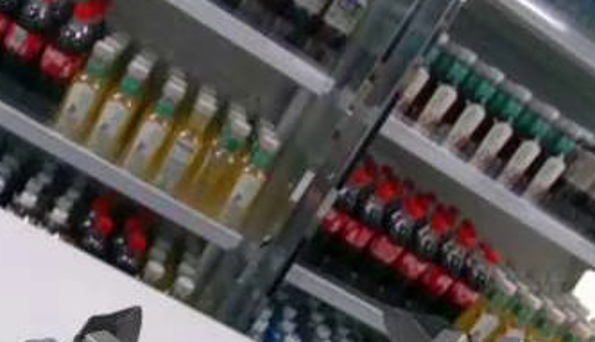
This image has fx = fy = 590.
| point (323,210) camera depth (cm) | 108.1 |
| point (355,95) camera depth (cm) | 105.3 |
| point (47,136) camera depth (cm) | 105.8 |
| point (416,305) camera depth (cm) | 132.0 |
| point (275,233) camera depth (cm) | 110.7 |
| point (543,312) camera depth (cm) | 137.5 |
